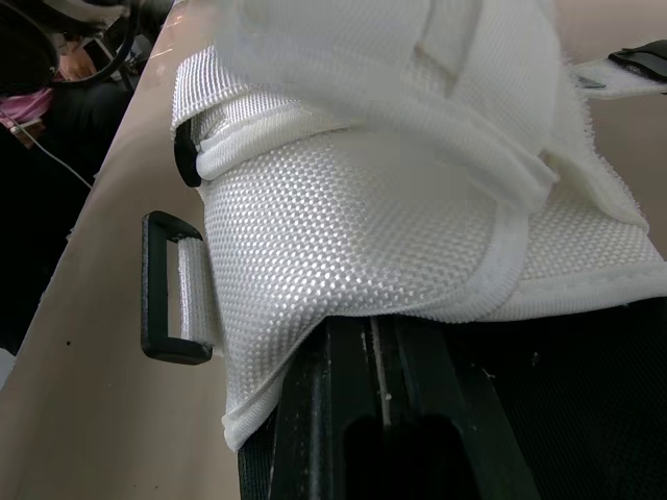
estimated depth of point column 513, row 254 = 7 cm
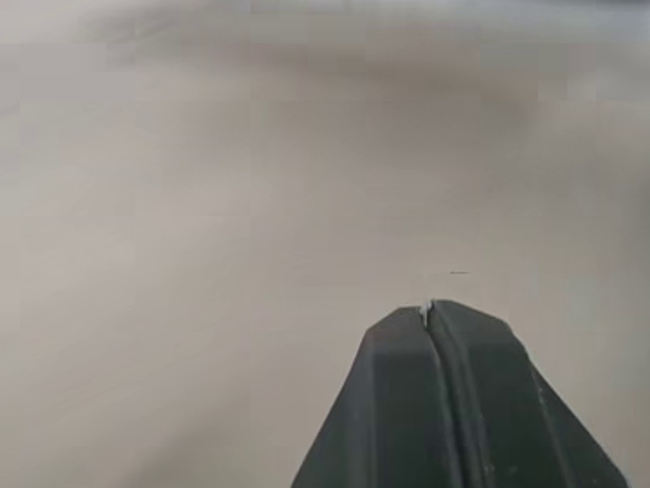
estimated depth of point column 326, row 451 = 7 cm
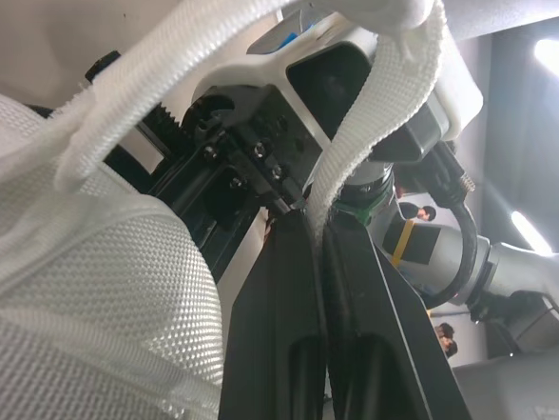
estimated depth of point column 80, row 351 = 7 cm
